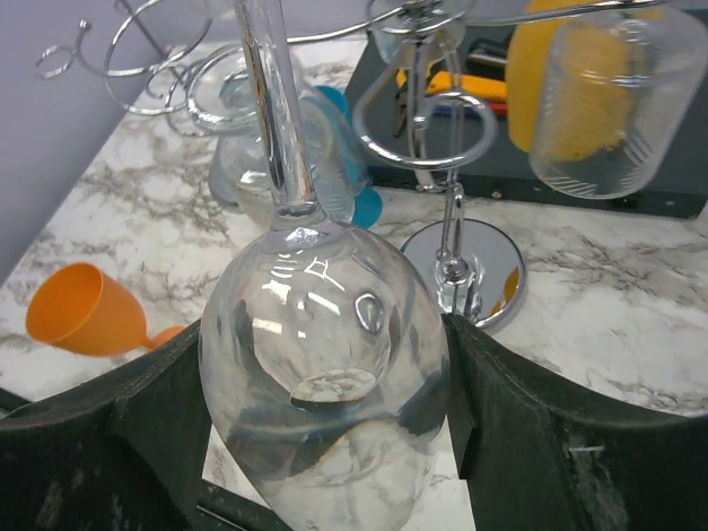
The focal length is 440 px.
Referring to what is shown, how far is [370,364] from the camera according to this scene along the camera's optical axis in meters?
0.098

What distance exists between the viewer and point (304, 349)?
95 millimetres

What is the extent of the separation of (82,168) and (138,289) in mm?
382

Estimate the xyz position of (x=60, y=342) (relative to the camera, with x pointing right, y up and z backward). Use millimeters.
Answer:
(-267, -70, -398)

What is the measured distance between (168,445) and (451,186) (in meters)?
0.292

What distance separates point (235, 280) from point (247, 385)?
0.079ft

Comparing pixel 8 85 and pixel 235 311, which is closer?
pixel 235 311

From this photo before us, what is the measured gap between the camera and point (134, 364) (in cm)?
10.2

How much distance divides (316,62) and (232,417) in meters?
0.768

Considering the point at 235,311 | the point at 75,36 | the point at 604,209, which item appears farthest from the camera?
the point at 75,36

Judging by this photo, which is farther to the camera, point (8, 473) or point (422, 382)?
point (422, 382)

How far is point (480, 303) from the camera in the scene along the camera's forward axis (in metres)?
0.455

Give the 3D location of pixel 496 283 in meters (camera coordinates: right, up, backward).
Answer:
(0.148, -0.018, -0.460)

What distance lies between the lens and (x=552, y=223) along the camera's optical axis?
500 millimetres

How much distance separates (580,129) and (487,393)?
0.176m

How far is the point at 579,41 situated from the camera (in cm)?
20.5

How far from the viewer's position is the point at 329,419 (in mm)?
97

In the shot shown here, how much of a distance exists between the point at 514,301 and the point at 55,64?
85.2 cm

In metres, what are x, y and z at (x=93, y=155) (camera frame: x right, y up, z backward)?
(-0.508, 0.214, -0.857)

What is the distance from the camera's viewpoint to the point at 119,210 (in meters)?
0.715

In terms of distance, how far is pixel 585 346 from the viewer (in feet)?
1.401

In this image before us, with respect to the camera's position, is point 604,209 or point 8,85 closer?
point 604,209

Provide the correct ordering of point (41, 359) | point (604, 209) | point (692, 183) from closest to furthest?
point (692, 183), point (604, 209), point (41, 359)
